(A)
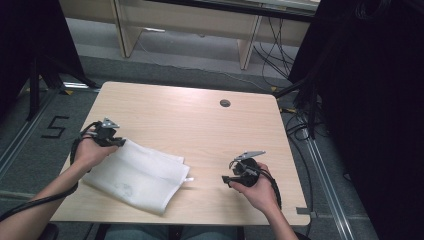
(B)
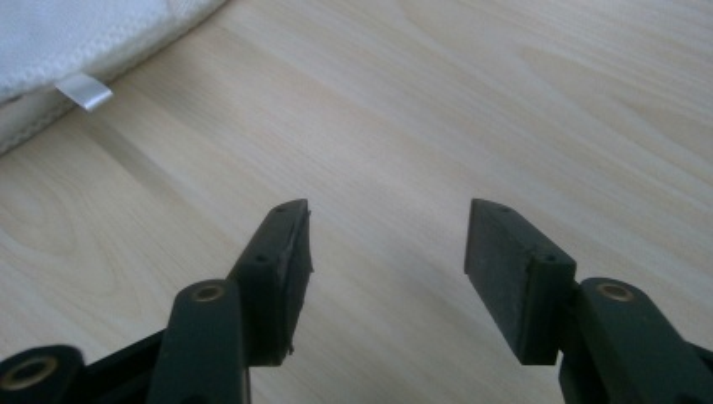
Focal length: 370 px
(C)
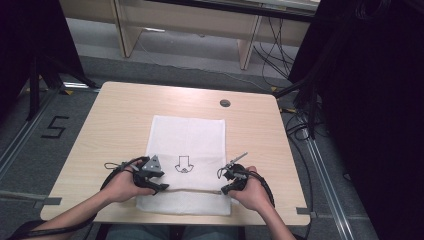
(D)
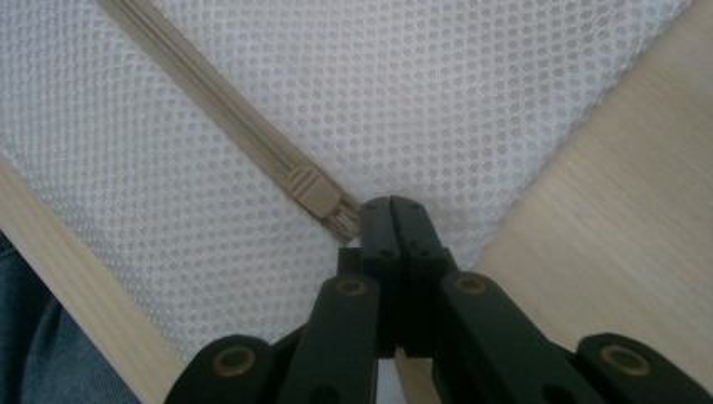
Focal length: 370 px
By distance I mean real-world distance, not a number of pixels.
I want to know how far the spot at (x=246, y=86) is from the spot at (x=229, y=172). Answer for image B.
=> 4.6cm.
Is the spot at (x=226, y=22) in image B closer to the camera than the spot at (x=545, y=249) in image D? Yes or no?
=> No.
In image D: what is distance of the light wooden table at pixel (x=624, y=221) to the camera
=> 10.5cm.
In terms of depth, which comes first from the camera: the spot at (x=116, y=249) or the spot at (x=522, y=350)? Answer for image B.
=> The spot at (x=522, y=350).
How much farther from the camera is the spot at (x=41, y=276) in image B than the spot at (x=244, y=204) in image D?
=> 5.1cm.
